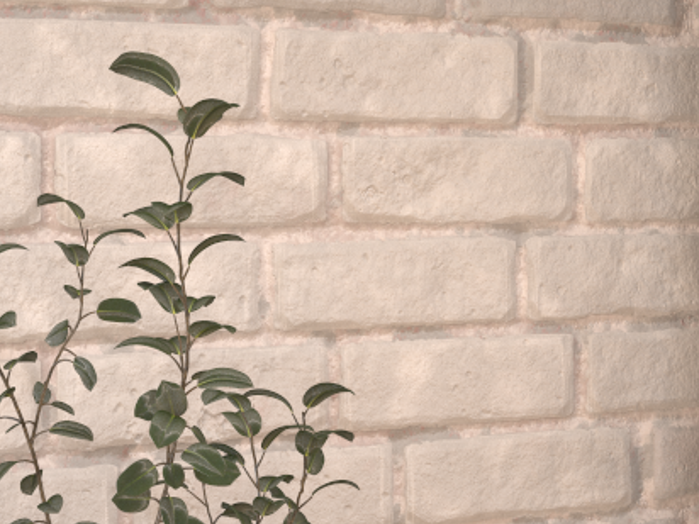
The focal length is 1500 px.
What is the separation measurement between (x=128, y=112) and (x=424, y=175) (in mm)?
221

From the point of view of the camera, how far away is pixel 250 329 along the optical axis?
1.01 m

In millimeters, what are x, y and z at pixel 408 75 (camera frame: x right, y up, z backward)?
(40, 130, -1051)

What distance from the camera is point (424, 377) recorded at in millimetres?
1066

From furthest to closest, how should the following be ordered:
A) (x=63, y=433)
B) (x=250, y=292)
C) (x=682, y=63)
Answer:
(x=682, y=63) > (x=250, y=292) > (x=63, y=433)

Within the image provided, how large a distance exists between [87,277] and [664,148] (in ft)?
1.50

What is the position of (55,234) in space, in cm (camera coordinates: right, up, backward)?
(-19, 2, -95)

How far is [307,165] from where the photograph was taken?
1019 mm

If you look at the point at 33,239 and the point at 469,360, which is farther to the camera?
the point at 469,360

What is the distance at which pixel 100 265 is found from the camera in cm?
96

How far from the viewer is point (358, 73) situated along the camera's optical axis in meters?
1.03

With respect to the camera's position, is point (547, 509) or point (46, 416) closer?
point (46, 416)

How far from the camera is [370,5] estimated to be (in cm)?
104

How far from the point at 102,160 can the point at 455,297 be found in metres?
0.28

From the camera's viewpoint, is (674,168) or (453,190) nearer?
(453,190)

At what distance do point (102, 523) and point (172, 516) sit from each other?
23cm

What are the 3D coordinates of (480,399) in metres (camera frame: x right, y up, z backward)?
(0.09, -0.10, -1.09)

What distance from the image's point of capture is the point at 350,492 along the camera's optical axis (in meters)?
1.04

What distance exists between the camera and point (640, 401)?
1.15 metres

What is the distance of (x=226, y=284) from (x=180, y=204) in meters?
0.30

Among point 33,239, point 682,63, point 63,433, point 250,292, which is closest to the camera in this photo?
point 63,433

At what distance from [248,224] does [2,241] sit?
0.17 m

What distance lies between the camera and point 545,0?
1.10m
